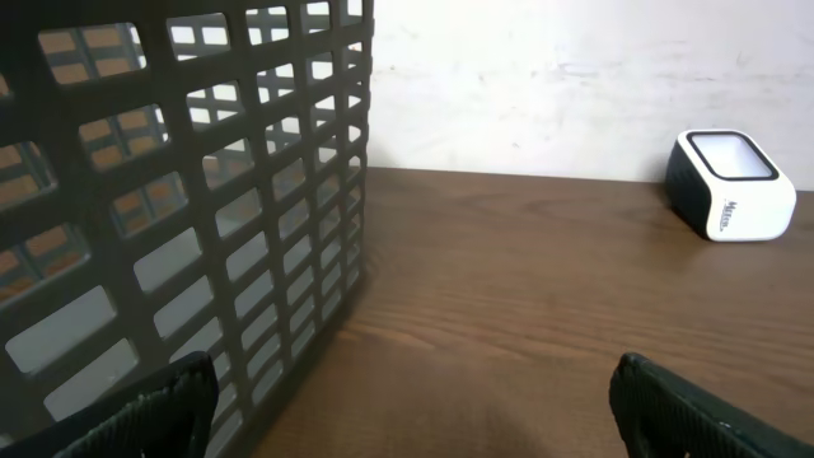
What two moves in the plane at right angles to the fingers would put the TCP in line with the basket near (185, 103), in centimetres? Format: JSON Use signs: + is right and down.
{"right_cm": -7.4, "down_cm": -5.0}

how far is the basket in front of gripper along the direction its pointing
Give it in centimetres. Format: JSON
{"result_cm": 7.0}

